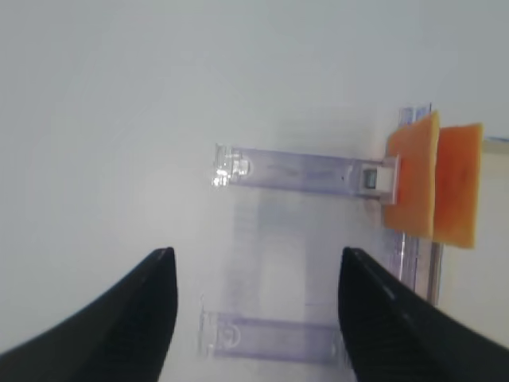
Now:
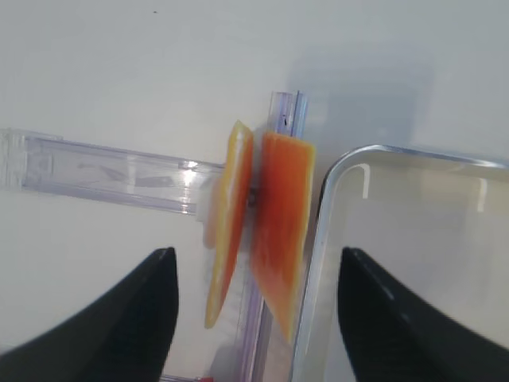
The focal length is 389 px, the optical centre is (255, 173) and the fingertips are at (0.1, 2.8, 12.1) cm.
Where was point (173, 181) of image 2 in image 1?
[335, 173]
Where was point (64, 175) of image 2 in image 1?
[258, 174]
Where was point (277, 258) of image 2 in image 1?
[449, 202]
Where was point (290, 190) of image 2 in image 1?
[461, 155]
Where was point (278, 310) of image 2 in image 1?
[457, 232]
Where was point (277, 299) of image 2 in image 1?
[451, 227]
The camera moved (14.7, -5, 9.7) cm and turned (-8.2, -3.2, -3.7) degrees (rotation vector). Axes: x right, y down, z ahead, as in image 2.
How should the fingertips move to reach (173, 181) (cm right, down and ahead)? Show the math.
In image 1: (335, 173)
Lens distortion: small
Without the rotation = (335, 173) rotated by (8.2, 3.2, 3.7) degrees = (360, 123)
Parallax in x = 360 - 173 = 187 px
Pixels from centre = 360 - 255 = 105 px
Depth = (focal length * move right - pixels from centre * move ahead) / parallax = (389 * 14.7 - 105 * 9.7) / 187 = (5718.3 - 1018.5) / 187 = 4699.8 / 187 = 25.1 cm
Right of the camera = (x - centre x) * depth / focal length = (173 - 255) * 25.1 / 389 = -5.3 cm
Down from the camera = (y - centre y) * depth / focal length = (181 - 173) * 25.1 / 389 = 0.5 cm
From the fingertips = (right, down, depth) - fingertips = (-5.3, 0.5, 25.1) - (0.1, 2.8, 12.1) = (-5.4, -2.3, 13.0) cm
Is that point where the fingertips would close? no
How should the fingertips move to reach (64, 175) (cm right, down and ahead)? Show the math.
In image 1: (258, 174)
Lens distortion: small
Without the rotation = (258, 174) rotated by (8.2, 3.2, 3.7) degrees = (282, 119)
Parallax in x = 282 - 64 = 218 px
Pixels from centre = 282 - 255 = 27 px
Depth = (focal length * move right - pixels from centre * move ahead) / parallax = (389 * 14.7 - 27 * 9.7) / 218 = (5718.3 - 261.9) / 218 = 5456.4 / 218 = 25.0 cm
Right of the camera ~ -12.1 cm
Down from the camera ~ 0.1 cm
From the fingertips = (right, down, depth) - fingertips = (-12.1, 0.1, 25.0) - (0.1, 2.8, 12.1) = (-12.2, -2.7, 12.9) cm
Is that point where the fingertips would close? no
